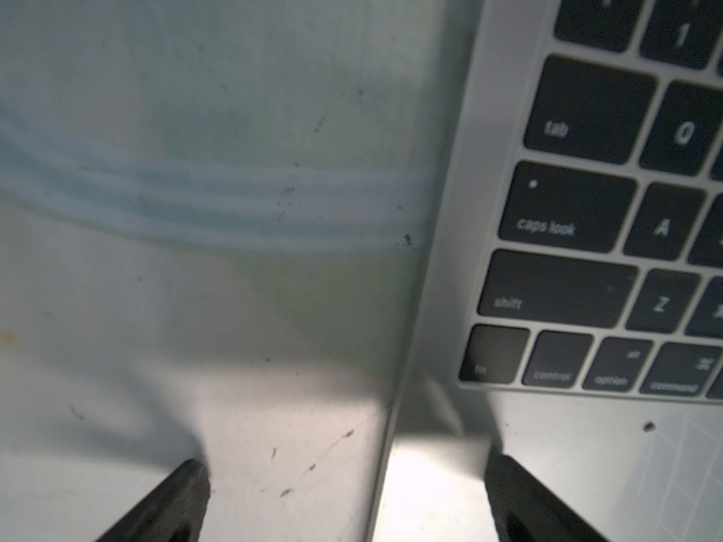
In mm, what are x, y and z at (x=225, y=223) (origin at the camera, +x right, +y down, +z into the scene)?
(-34, -11, 74)

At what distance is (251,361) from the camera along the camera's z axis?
0.268 feet

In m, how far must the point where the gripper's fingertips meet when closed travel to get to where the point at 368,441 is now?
0.009

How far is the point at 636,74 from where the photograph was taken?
2.72 inches

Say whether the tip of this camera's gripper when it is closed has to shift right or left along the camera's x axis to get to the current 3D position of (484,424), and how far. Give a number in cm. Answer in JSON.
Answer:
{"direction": "right", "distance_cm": 4.2}

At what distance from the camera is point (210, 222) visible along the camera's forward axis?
0.073 m

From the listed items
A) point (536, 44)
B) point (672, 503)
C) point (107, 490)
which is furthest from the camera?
point (672, 503)

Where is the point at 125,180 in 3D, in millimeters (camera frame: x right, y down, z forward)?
(-55, -20, 69)

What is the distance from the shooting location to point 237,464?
0.089 metres

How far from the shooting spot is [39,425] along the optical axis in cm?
7.9

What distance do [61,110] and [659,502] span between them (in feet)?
0.684

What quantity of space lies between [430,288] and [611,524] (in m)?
0.118

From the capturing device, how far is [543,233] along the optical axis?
77 mm

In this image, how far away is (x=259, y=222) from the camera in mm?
75

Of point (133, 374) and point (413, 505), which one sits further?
point (413, 505)

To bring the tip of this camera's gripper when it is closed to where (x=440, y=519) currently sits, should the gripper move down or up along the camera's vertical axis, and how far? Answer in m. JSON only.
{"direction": "down", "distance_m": 0.025}

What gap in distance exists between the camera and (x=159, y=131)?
2.66 inches

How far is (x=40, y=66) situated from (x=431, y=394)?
0.379ft

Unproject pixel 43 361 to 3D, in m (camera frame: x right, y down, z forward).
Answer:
(-0.085, 0.022, 0.076)

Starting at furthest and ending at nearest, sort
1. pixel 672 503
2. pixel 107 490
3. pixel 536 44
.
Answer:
pixel 672 503 → pixel 107 490 → pixel 536 44

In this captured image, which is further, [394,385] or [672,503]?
[672,503]

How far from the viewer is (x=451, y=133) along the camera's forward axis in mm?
71

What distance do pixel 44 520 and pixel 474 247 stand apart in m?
0.152

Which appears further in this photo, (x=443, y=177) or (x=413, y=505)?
(x=413, y=505)

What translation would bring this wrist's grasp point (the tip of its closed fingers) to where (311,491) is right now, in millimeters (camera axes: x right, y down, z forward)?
(-12, 12, 4)
